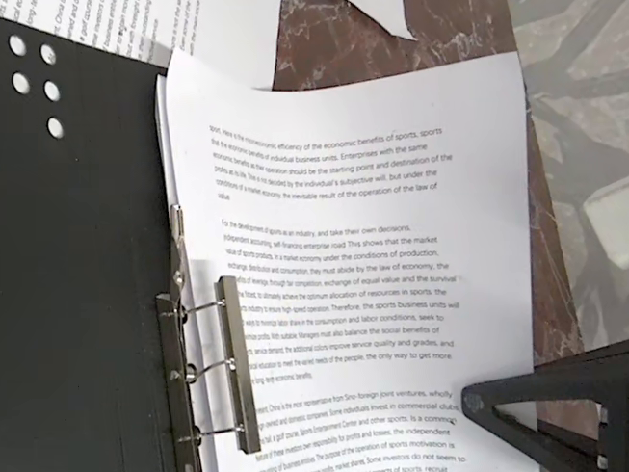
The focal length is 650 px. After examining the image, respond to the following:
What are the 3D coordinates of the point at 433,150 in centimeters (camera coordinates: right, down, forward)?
(5.6, -4.1, 38.6)

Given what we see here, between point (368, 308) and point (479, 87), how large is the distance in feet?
0.397

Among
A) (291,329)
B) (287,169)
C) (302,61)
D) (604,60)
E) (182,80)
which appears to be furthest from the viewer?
(604,60)

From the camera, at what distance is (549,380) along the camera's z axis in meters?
0.343

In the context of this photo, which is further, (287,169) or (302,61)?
(302,61)

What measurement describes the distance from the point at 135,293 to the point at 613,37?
2.206ft

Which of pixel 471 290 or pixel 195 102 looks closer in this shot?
pixel 195 102

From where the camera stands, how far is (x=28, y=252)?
0.718ft

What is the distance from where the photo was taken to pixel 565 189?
0.801 metres

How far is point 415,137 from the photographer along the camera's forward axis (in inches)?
15.21

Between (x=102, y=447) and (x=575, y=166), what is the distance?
673 millimetres

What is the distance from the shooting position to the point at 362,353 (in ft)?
1.233

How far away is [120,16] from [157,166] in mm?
67

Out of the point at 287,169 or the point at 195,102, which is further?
the point at 287,169

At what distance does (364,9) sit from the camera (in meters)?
0.503

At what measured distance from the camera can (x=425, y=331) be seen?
384 millimetres

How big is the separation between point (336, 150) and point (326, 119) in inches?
0.68

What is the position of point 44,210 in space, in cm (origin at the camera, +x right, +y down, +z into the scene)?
(-10.0, -1.0, 23.0)

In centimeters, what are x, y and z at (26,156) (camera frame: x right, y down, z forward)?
(-10.7, -2.9, 22.8)

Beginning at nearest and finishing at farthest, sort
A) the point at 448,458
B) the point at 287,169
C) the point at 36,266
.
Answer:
the point at 36,266, the point at 287,169, the point at 448,458

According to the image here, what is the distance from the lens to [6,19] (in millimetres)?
234

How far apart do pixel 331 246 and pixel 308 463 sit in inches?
4.39

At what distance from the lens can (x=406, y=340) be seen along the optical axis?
1.258 feet
